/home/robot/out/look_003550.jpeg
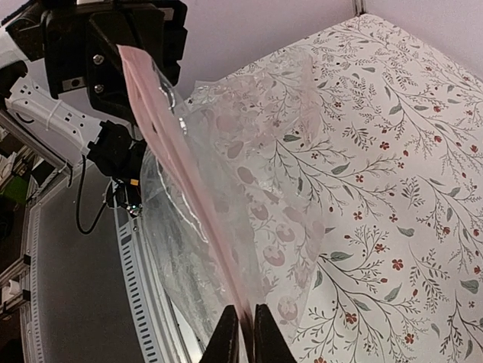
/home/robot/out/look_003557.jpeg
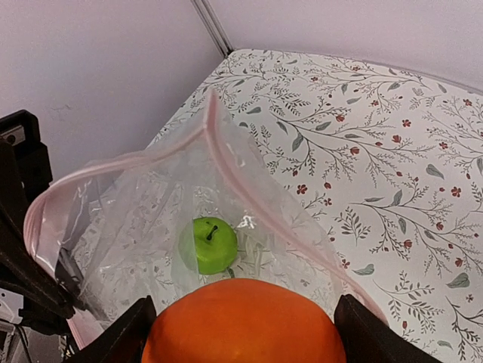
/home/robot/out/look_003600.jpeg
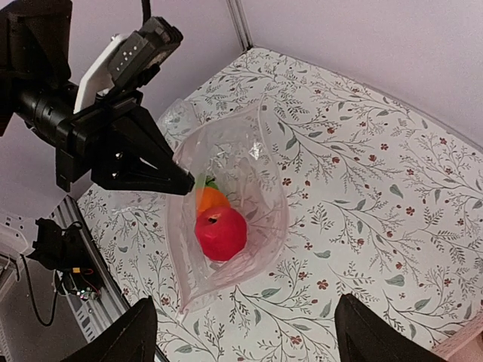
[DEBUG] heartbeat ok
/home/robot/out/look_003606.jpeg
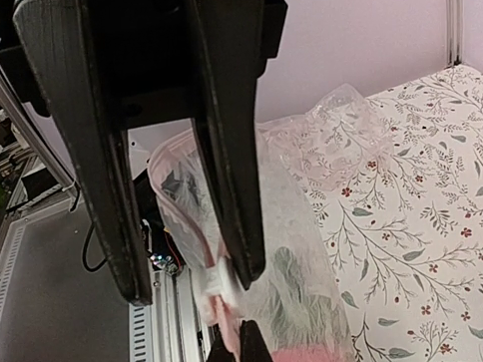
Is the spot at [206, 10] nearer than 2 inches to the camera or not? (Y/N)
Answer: N
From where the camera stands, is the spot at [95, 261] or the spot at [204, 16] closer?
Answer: The spot at [204, 16]
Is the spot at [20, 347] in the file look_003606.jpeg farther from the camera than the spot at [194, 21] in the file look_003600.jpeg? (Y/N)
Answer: N
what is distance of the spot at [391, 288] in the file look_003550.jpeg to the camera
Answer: 11.3 inches
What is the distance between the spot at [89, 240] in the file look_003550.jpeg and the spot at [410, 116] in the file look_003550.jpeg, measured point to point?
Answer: 28.0 inches
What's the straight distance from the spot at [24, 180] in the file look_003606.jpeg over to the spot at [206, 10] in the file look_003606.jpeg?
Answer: 39.1 inches
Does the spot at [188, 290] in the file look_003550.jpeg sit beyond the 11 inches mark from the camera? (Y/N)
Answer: Y
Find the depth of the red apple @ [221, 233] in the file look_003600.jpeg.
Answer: 12.9 inches
